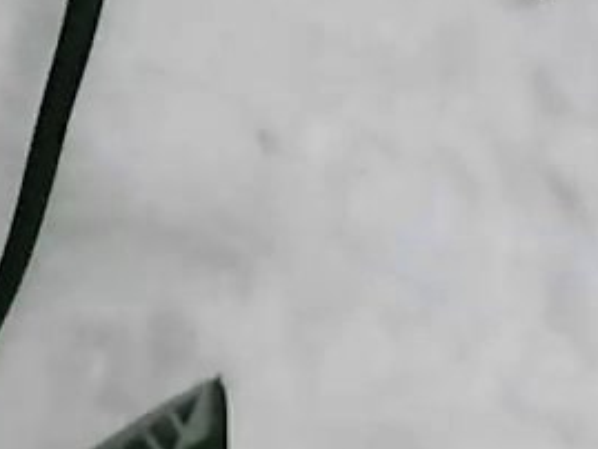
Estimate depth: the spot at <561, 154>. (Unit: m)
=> 0.171
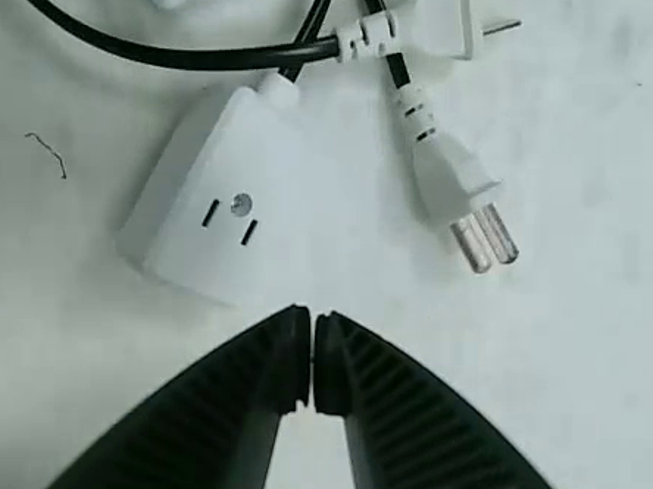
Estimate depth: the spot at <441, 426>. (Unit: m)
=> 0.097
